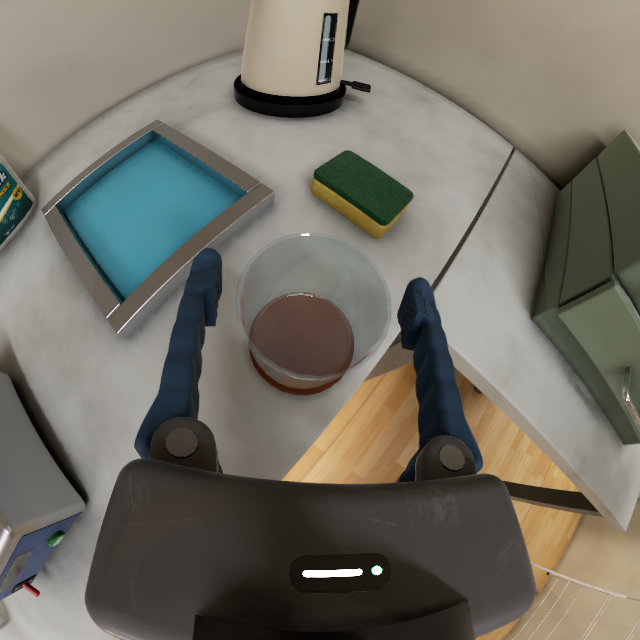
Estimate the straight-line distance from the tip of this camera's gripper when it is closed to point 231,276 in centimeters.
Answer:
11.1

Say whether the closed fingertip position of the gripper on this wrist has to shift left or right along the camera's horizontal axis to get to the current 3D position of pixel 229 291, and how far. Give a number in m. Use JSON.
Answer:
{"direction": "left", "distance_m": 0.077}

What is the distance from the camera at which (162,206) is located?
0.265 m

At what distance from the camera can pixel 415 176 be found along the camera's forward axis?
13.18 inches

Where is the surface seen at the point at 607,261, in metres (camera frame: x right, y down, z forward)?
(0.295, -0.060, 0.186)

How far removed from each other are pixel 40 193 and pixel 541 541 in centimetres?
231.7

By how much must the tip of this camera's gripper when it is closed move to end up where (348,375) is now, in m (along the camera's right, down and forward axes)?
(0.027, 0.069, 0.064)

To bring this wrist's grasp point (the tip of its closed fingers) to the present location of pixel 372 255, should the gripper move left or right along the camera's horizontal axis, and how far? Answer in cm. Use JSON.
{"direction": "right", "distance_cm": 5.6}

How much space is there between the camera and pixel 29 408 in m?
0.176

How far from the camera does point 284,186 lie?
295 millimetres

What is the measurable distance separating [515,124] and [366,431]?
108.2 cm

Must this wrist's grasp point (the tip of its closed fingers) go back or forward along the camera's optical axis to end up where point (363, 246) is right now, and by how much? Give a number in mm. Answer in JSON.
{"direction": "forward", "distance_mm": 108}

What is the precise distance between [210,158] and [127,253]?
138 mm

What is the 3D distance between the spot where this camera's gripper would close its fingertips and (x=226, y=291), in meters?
0.108

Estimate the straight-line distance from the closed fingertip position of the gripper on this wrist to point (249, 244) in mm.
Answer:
122

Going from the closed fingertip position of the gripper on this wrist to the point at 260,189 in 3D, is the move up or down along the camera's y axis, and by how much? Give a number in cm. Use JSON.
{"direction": "up", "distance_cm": 10.9}

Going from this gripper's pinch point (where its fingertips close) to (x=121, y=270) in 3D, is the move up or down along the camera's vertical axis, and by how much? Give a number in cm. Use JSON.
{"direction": "up", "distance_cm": 2.7}

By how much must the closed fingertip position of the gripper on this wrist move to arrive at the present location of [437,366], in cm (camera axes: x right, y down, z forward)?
(5.2, 4.1, -6.3)

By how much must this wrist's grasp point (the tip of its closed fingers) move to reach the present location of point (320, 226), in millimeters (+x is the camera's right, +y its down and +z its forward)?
(4, -73, 108)

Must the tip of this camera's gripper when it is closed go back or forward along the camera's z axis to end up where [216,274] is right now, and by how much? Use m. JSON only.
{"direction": "back", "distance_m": 0.028}
